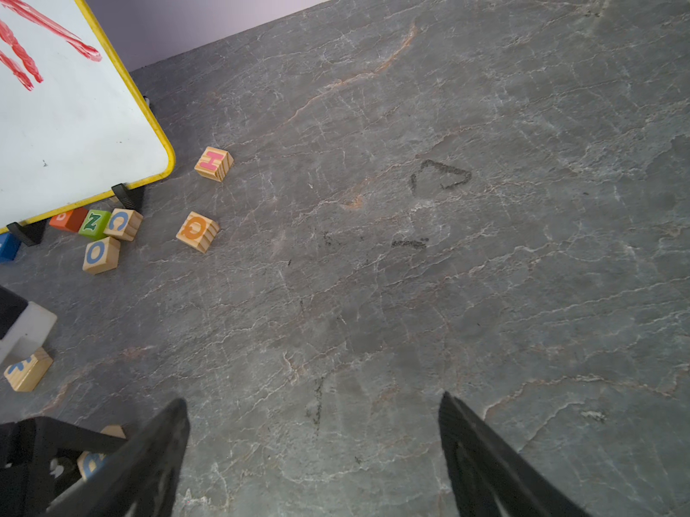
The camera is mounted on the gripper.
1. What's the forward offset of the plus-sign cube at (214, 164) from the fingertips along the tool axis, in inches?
9.9 in in the pointing direction.
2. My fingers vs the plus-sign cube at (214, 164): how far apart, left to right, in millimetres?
Looks like 108 mm to the left.
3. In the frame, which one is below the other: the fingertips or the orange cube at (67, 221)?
In the frame, the fingertips are below the orange cube at (67, 221).
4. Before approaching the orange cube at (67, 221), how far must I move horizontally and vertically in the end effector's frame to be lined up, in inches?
To line the gripper up with the orange cube at (67, 221) in its own frame, it should move 11.3 in to the left and 1.3 in down.
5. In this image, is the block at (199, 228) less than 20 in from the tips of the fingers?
yes
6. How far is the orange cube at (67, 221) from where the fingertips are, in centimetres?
The fingertips are 38.2 cm from the orange cube at (67, 221).
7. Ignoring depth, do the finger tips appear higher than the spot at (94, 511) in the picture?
Yes.
